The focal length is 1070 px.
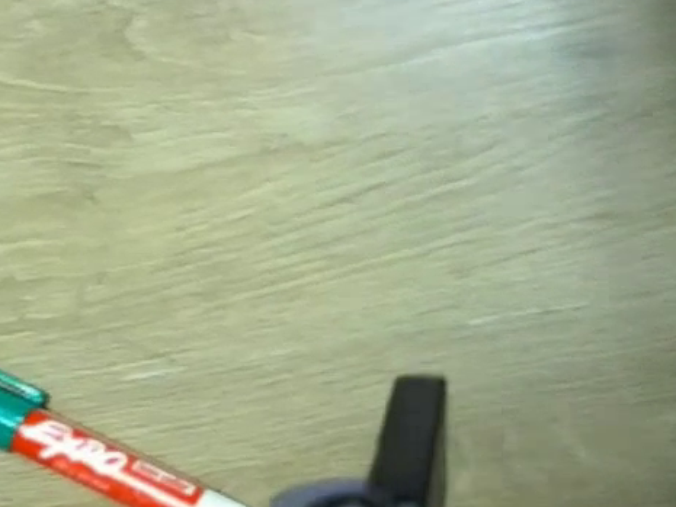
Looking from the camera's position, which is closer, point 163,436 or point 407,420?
point 407,420

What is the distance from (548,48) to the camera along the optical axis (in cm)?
34.1

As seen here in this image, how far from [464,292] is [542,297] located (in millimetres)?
26

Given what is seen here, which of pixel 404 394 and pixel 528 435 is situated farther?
pixel 528 435

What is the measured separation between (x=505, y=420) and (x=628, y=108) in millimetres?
113

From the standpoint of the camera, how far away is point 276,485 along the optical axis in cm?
37.8

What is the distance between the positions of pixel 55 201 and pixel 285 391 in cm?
9.9

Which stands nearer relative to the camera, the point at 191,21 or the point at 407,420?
the point at 407,420

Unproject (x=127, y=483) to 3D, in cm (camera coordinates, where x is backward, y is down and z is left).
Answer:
(-37.8, 7.9, 7.1)

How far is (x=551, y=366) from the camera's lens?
0.355m

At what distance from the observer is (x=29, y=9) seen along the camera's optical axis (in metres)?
0.370

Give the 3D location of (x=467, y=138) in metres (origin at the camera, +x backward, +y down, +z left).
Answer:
(-0.350, -0.038, -0.043)

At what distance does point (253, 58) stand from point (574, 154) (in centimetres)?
10.9

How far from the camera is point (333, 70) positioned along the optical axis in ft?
1.164

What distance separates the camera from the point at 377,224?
14.15 inches

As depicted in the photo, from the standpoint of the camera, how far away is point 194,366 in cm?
37.7

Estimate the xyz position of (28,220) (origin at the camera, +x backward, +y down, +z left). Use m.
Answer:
(-0.381, -0.010, 0.102)

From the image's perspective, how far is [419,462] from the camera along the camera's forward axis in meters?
0.128

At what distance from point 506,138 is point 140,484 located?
172 millimetres

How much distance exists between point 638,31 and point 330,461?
0.178 meters

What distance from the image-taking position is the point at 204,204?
0.368m
